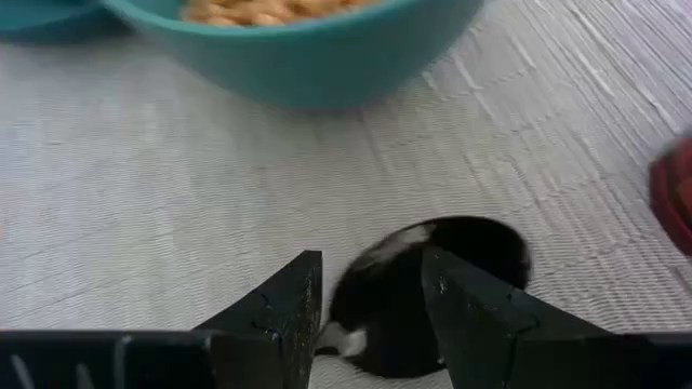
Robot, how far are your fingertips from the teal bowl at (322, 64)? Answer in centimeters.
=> 5.8 centimeters
